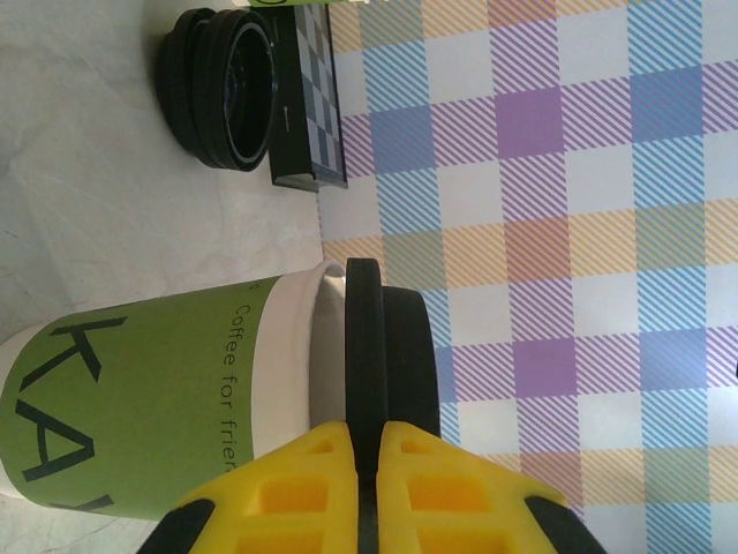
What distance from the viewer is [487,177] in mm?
641

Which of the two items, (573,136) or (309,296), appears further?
(573,136)

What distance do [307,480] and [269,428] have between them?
0.126ft

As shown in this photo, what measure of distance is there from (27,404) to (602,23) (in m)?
0.726

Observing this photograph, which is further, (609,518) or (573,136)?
(609,518)

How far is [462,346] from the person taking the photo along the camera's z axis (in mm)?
680

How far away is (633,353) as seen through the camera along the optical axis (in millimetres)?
646

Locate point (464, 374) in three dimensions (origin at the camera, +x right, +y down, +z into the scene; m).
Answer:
(0.154, 0.145, 0.685)

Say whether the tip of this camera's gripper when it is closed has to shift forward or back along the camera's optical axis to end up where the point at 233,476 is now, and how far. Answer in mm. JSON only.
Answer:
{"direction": "back", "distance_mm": 23}

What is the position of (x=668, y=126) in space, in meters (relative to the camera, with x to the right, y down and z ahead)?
(0.408, -0.203, 0.598)

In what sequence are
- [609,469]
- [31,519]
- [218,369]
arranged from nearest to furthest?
[218,369] < [31,519] < [609,469]

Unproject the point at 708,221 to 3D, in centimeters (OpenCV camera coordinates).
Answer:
(46.8, -7.8, 60.6)

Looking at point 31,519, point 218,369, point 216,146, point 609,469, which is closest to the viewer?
point 218,369

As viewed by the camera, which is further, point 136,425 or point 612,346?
point 612,346

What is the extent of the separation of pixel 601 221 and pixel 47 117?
2.109 ft

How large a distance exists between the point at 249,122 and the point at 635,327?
600 millimetres

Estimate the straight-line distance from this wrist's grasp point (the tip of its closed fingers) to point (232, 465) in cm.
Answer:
3.8

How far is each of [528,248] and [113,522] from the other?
1.938 feet

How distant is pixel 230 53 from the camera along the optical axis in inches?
9.16

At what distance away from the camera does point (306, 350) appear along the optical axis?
108 millimetres

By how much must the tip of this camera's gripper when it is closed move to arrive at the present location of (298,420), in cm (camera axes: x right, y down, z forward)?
(-1.6, -0.3, 1.1)

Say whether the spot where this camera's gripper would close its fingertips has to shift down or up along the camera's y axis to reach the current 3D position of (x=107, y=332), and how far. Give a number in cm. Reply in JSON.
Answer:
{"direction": "up", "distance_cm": 1.9}

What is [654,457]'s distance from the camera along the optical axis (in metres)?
0.663

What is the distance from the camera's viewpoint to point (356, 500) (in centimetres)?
6.3

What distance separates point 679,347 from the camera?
2.085ft

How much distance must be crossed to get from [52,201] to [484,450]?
67.8 centimetres

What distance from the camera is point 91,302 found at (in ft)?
0.614
